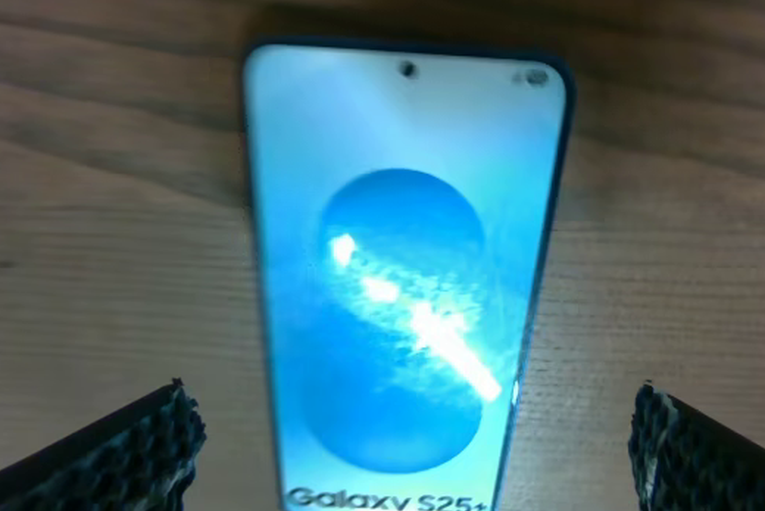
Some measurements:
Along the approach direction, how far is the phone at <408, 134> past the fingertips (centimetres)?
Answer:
3.7
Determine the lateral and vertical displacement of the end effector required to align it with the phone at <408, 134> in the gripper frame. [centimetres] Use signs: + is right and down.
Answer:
[-0.2, -4.8]
